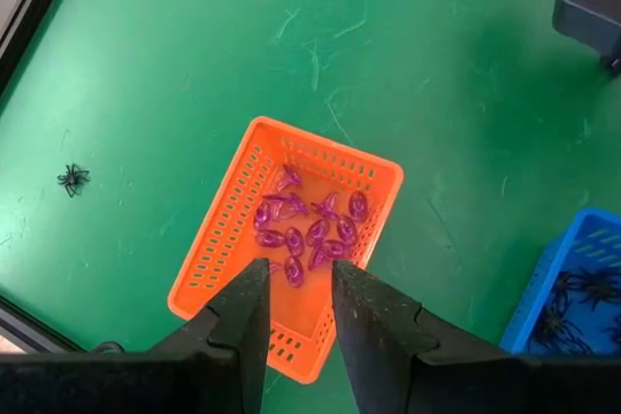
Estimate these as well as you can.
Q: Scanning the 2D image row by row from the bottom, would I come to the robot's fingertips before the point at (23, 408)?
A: No.
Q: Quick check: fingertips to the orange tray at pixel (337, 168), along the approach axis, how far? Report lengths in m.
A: That'd be 0.174 m.
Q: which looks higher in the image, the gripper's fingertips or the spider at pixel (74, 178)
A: The spider at pixel (74, 178) is higher in the image.
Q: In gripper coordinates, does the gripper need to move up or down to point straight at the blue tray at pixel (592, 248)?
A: It's down in the gripper's frame.
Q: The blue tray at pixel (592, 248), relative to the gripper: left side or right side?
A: Right.
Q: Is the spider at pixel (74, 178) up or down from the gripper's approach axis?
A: Move down.
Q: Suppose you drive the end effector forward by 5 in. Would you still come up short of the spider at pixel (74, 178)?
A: yes
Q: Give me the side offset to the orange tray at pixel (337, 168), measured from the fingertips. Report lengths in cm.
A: 4.1 cm right or so.
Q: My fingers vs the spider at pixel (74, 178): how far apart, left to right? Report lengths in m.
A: 0.201 m left or so.
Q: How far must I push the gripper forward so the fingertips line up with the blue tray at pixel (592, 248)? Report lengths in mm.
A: 122 mm or so.
